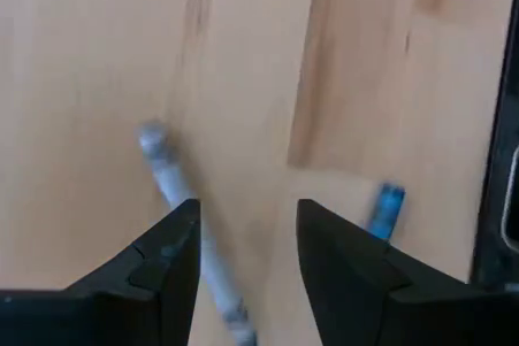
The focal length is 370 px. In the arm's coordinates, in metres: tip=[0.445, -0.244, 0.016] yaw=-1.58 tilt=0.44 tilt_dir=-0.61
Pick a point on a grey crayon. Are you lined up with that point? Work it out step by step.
Grey crayon: pixel (175, 186)
Going straight down, the gripper lands at: (232, 209)
Error right in the image ≈ -0.020 m
Error up in the image ≈ 0.008 m
Image right, in the arm's axes = (cos(yaw), sin(yaw)) = (cos(-1.58), sin(-1.58)) = (-0.009, -1.000)
Image up, in the arm's axes = (-sin(yaw), cos(yaw)) = (1.000, -0.009)
Move = error right * image right + error up * image up = -0.020 * (-0.009, -1.000) + 0.008 * (1.000, -0.009) = (0.008, 0.020) m
Target = tip + move = (0.445, -0.244) + (0.008, 0.020) = (0.453, -0.224) m
Length of the move = sqrt(0.008^2 + 0.020^2) = 0.022 m
Lined up (within 0.02 m)? 0.022 >= 0.02, so no
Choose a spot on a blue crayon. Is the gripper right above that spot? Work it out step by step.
Blue crayon: pixel (386, 210)
Going straight down, the gripper lands at: (232, 209)
Error right in the image ≈ 0.059 m
Error up in the image ≈ -0.002 m
Image right, in the arm's axes = (cos(yaw), sin(yaw)) = (cos(-1.58), sin(-1.58)) = (-0.009, -1.000)
Image up, in the arm's axes = (-sin(yaw), cos(yaw)) = (1.000, -0.009)
Move = error right * image right + error up * image up = 0.059 * (-0.009, -1.000) + (-0.002) * (1.000, -0.009) = (-0.003, -0.059) m
Target = tip + move = (0.445, -0.244) + (-0.003, -0.059) = (0.442, -0.303) m
Length of the move = sqrt((-0.003)^2 + (-0.059)^2) = 0.059 m
Lined up (within 0.02 m)? 0.059 >= 0.02, so no
